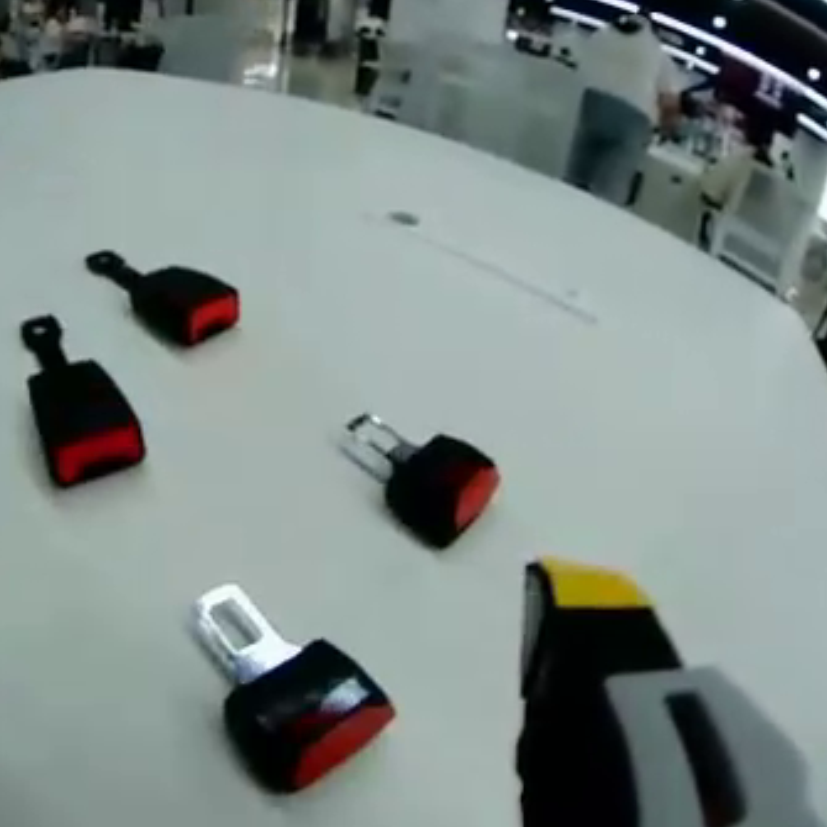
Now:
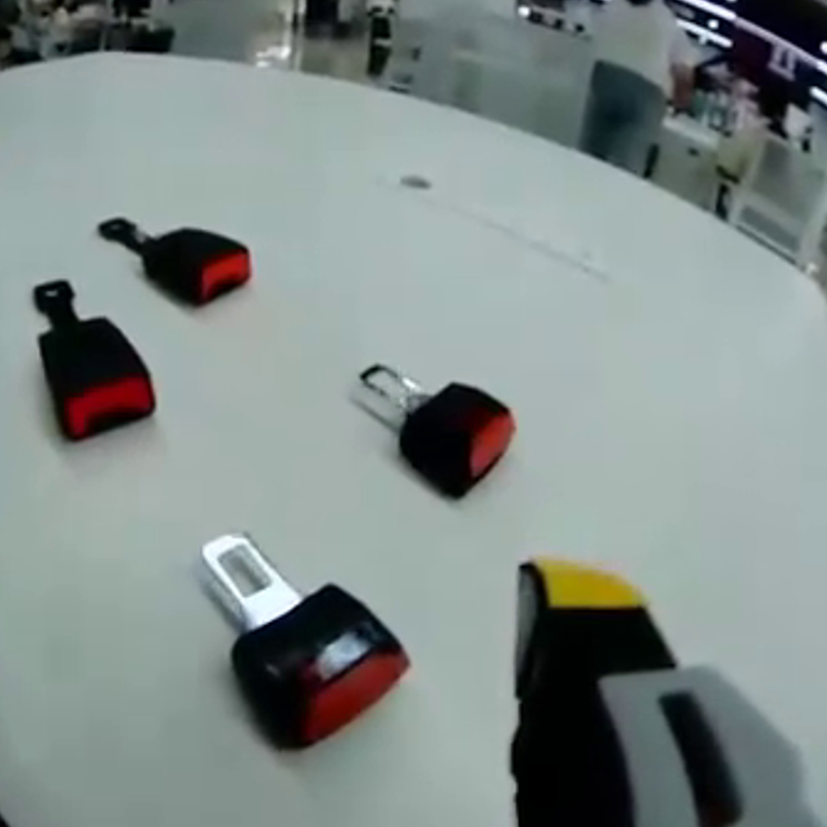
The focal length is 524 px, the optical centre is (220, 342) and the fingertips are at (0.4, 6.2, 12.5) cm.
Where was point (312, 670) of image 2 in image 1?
[302, 721]
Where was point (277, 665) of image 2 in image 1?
[268, 716]
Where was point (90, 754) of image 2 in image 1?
[87, 797]
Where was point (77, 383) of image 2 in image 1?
[67, 430]
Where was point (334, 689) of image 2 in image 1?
[323, 740]
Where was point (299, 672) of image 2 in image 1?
[289, 724]
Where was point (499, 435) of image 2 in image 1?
[484, 488]
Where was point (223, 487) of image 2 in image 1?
[213, 538]
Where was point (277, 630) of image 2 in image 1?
[269, 683]
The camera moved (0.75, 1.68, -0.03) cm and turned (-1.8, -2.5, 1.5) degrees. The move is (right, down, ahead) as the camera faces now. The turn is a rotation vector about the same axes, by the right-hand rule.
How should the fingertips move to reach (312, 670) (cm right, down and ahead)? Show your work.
Match in image 1: (302, 721)
Lens distortion: too large to triangulate
Depth ≈ 13.8 cm
Right of the camera ≈ 2.8 cm
Down from the camera ≈ 10.2 cm
From the fingertips = (right, down, depth) − fingertips = (2.8, 10.2, 13.8) − (0.4, 6.2, 12.5) = (2.4, 4.0, 1.3) cm
Between the fingers? no
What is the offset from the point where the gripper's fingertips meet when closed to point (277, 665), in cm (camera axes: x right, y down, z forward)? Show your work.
Match in image 1: (268, 716)
Lens distortion: too large to triangulate
Depth ≈ 14.2 cm
Right of the camera ≈ 1.8 cm
Down from the camera ≈ 10.2 cm
From the fingertips = (right, down, depth) − fingertips = (1.8, 10.2, 14.2) − (0.4, 6.2, 12.5) = (1.4, 4.0, 1.7) cm
Between the fingers? no
